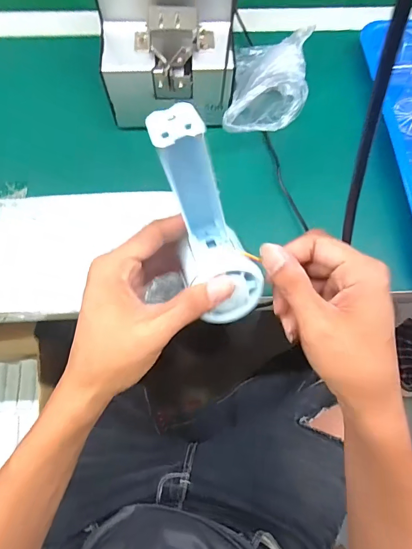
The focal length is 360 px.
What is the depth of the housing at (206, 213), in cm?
23.4
